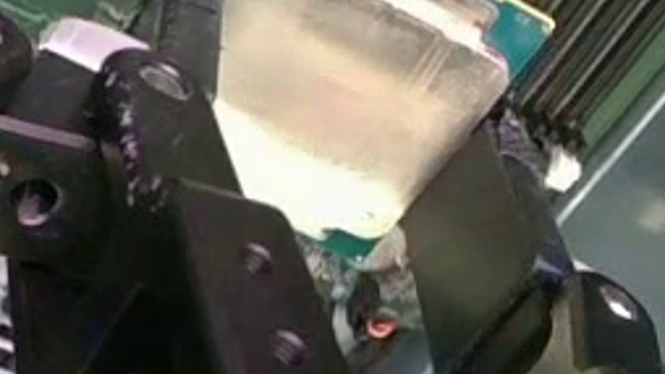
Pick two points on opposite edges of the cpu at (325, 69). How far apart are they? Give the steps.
True size ≈ 4.0 cm
Opposite edges: (220, 13), (460, 142)
Apparent size = √((460 - 220)² + (142 - 13)²) = 272 px
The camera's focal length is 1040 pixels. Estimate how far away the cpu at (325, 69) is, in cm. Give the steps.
Distance from the camera = focal length × true size / apparent size = 1040 × 4.0 / 272 = 15.3 cm
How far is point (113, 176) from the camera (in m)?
0.101
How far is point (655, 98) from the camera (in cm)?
28.1
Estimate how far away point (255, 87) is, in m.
0.146
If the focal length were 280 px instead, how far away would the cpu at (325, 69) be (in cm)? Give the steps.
Distance from the camera = focal length × true size / apparent size = 280 × 4.0 / 272 = 4.1 cm
